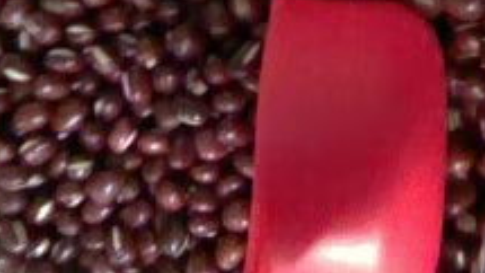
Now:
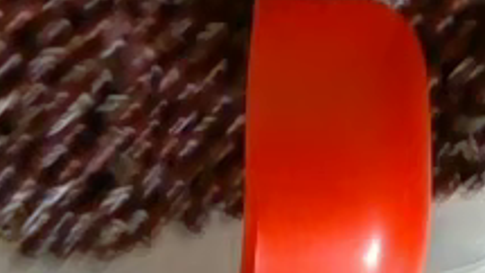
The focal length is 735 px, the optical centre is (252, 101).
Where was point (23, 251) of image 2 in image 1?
out of view
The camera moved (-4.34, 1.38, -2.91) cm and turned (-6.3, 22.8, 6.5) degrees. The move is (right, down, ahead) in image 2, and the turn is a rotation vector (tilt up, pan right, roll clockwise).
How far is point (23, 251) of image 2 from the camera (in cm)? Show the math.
Match in image 1: out of view, so can't triangulate
Depth ≈ 17.3 cm
